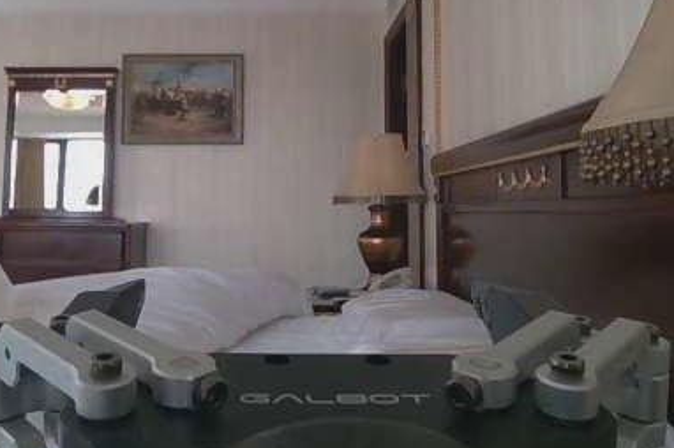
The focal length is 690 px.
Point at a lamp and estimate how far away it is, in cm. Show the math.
Location: (381, 175)
Edges: (356, 141), (403, 257)
Apparent size = sqrt((403 - 356)^2 + (257 - 141)^2) = 125 px
True size ≈ 57.1 cm
Distance from the camera = focal length * true size / apparent size = 690 * 57.1 / 125 = 315.2 cm
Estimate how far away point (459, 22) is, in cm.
265.0
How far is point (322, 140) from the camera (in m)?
4.530
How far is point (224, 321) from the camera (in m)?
1.940
